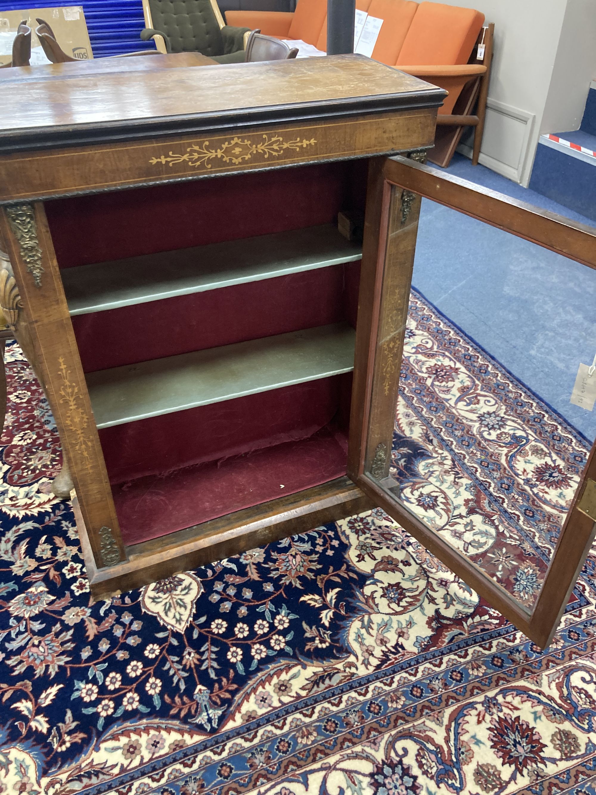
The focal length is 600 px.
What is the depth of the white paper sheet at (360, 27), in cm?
559.0
